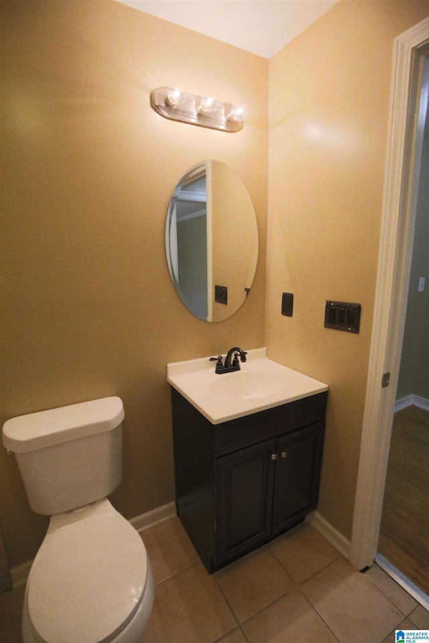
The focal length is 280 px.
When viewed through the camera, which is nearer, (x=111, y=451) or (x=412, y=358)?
(x=111, y=451)

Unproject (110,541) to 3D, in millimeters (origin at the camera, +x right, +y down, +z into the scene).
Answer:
(-376, 794, 1021)

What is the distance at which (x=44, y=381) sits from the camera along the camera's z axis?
1.24 metres

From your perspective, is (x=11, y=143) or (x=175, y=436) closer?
(x=11, y=143)

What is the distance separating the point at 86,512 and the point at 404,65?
205cm

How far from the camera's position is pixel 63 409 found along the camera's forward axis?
4.13ft

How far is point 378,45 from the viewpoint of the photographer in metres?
1.05

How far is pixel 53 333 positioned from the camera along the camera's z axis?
1.23 metres

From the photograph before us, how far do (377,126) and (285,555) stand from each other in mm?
1963

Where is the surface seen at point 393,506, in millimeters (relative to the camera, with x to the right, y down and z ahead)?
(1050, 1089, 1662)

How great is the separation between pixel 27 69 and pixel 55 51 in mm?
141

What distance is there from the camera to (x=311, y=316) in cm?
146

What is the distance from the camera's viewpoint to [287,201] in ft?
5.00

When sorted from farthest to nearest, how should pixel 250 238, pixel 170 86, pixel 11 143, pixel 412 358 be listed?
pixel 412 358 → pixel 250 238 → pixel 170 86 → pixel 11 143

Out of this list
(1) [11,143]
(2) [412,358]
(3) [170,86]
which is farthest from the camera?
(2) [412,358]

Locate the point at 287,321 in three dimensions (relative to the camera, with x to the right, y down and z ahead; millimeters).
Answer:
(416, -2, 1619)

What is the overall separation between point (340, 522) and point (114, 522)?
3.57 ft

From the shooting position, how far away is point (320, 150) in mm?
1316

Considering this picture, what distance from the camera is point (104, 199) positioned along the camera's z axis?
126 cm

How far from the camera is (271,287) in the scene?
171 cm

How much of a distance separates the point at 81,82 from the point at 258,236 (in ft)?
3.49

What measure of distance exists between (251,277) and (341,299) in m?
0.56

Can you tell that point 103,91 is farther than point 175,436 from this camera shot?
No
